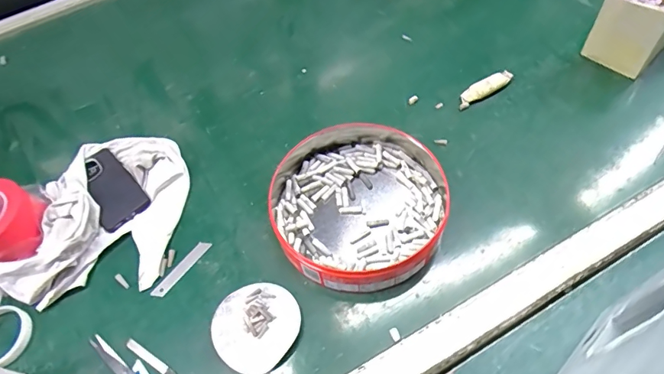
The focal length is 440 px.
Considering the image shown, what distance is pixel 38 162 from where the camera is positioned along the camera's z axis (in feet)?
2.959

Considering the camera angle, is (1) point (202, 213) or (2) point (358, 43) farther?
(2) point (358, 43)

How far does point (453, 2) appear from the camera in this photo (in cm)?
87.1

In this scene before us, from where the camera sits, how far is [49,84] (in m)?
1.003

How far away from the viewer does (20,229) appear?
60.9cm

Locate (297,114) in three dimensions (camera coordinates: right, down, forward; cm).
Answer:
(-6.0, -12.7, 76.6)

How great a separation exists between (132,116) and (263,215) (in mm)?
350

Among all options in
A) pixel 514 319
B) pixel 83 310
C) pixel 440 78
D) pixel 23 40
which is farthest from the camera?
pixel 23 40

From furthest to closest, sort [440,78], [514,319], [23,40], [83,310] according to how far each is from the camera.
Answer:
[23,40], [440,78], [83,310], [514,319]

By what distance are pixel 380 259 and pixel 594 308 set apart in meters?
0.273

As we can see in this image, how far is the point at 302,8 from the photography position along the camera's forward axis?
87.7cm

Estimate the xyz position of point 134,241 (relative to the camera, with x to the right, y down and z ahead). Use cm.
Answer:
(-29.6, 8.1, 65.5)

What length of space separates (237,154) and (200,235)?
157 mm

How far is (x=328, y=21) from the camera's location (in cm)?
86.4

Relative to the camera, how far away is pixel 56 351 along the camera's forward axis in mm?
583

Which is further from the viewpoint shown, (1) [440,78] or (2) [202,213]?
(1) [440,78]

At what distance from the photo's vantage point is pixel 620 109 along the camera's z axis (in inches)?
27.11

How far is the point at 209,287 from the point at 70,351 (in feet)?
0.630

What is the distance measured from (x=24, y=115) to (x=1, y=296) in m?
0.395

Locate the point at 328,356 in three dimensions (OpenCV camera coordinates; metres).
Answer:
(-0.004, 0.212, 0.547)

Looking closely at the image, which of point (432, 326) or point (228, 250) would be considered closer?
point (432, 326)

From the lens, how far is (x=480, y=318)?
0.544 metres

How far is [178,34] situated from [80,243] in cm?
65.7
